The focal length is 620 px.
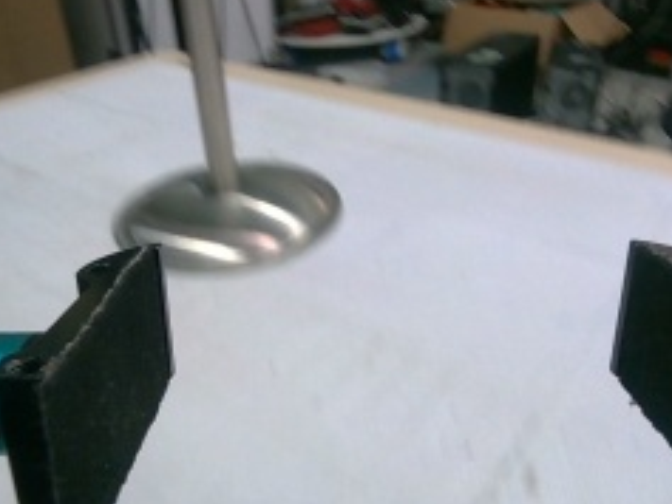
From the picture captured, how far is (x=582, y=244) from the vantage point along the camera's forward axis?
0.36 metres

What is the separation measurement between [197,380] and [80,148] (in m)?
0.32

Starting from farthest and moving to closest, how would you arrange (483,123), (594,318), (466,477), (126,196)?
(483,123), (126,196), (594,318), (466,477)

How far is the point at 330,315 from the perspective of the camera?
31.1 centimetres

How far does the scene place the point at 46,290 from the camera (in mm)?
339

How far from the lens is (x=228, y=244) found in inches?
14.23

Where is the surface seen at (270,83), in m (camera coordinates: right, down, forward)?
(-0.068, -0.177, 0.646)

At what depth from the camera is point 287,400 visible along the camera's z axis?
26.3cm

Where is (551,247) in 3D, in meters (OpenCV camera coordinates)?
(0.124, -0.002, 0.357)

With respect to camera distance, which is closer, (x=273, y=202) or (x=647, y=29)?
(x=273, y=202)

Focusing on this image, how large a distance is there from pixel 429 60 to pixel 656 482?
2.99 metres

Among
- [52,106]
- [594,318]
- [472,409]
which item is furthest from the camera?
[52,106]

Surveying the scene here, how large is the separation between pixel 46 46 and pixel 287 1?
1.63 meters

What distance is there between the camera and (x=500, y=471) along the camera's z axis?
22.8 cm

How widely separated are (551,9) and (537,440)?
109.89 inches

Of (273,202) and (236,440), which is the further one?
(273,202)

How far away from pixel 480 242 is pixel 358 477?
0.589 ft

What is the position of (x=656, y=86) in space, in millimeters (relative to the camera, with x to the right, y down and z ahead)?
(1097, -569, 2117)

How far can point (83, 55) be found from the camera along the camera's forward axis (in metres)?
2.37

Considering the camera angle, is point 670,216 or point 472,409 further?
point 670,216

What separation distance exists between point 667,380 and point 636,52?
265.8 centimetres

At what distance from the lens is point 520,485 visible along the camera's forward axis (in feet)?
0.73

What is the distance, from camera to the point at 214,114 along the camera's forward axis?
364mm
